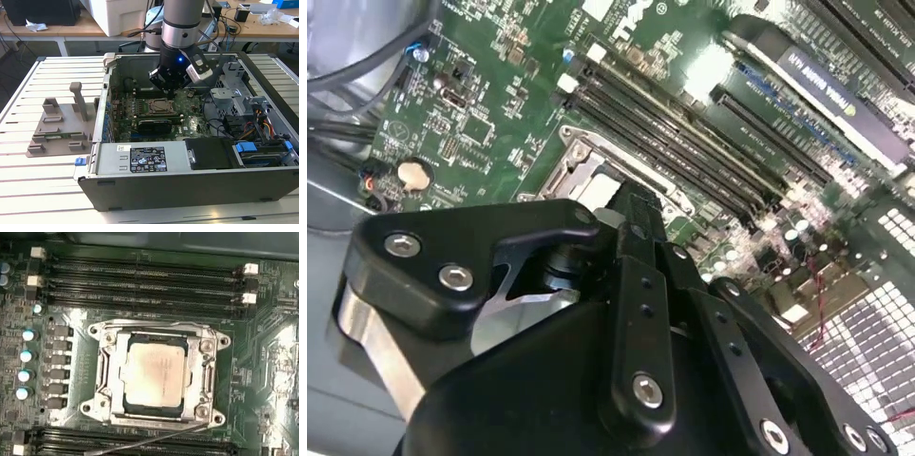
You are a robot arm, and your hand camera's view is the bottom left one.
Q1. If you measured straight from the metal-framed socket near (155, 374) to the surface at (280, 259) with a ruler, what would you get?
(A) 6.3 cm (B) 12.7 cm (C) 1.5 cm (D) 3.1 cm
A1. B

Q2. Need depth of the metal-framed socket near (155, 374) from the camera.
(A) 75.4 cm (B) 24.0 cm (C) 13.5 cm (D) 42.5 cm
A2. B

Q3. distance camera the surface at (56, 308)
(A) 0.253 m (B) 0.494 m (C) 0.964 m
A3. A

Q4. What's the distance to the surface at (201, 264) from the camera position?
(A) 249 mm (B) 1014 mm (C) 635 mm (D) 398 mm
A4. A

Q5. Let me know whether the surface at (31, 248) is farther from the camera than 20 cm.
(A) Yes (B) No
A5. A

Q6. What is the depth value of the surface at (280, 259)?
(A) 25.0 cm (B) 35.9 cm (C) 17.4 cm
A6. A

